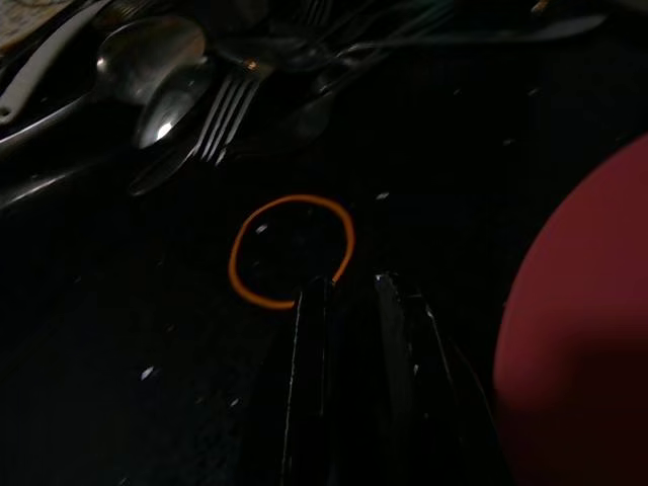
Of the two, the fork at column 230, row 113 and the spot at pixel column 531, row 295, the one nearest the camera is the spot at pixel column 531, row 295.
